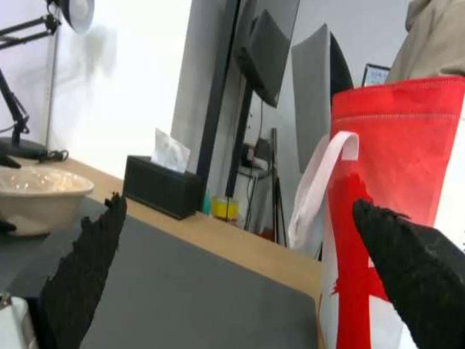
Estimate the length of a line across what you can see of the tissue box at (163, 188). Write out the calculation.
Physical size ≈ 26.4 cm
Opposite edges: (125, 174), (201, 202)
Apparent size = √((201 - 125)² + (202 - 174)²) = 81 px
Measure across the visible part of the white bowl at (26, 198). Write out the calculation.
Physical size ≈ 12.4 cm
Opposite edges: (25, 236), (27, 166)
Apparent size = √((27 - 25)² + (236 - 166)²) = 70 px
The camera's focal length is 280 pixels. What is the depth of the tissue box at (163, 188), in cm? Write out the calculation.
Depth = focal length × physical size / apparent size = 280 × 26.4 / 81 = 91.3 cm
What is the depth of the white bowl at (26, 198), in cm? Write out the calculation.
Depth = focal length × physical size / apparent size = 280 × 12.4 / 70 = 49.6 cm
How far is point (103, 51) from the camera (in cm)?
99.2
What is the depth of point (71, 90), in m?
1.06
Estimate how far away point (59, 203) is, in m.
0.50
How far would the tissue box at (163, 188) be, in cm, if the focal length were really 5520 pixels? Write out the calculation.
Depth = focal length × physical size / apparent size = 5520 × 26.4 / 81 = 1799.1 cm
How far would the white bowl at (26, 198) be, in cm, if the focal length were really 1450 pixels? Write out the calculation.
Depth = focal length × physical size / apparent size = 1450 × 12.4 / 70 = 256.9 cm
